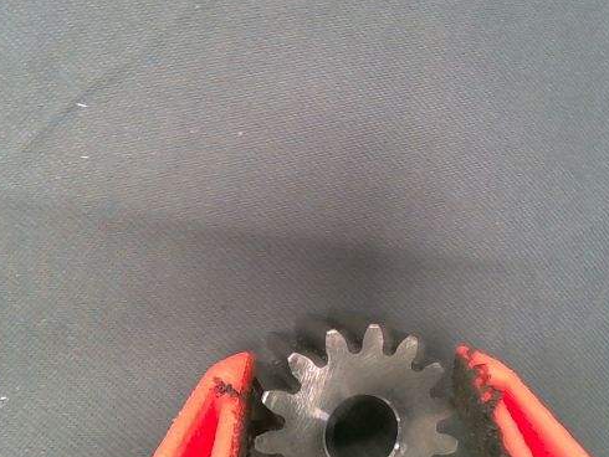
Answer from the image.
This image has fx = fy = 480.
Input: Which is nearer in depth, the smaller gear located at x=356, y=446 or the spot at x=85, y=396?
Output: smaller gear located at x=356, y=446
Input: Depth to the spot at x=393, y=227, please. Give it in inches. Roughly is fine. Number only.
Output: 5
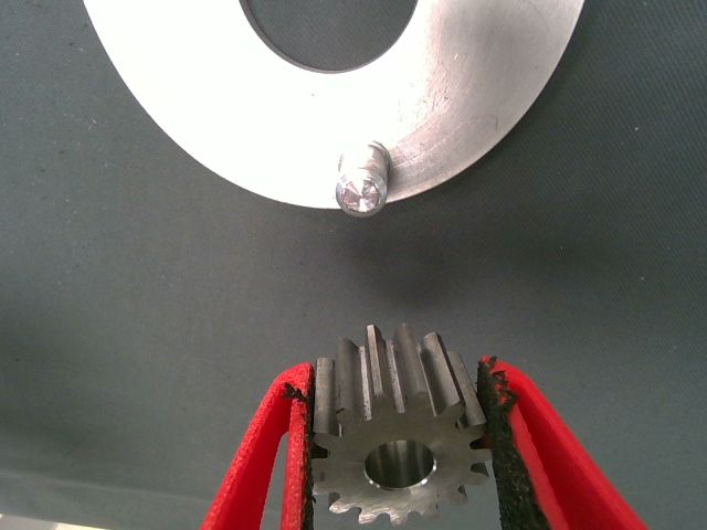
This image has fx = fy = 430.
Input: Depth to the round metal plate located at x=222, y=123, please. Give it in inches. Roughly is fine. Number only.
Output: 5
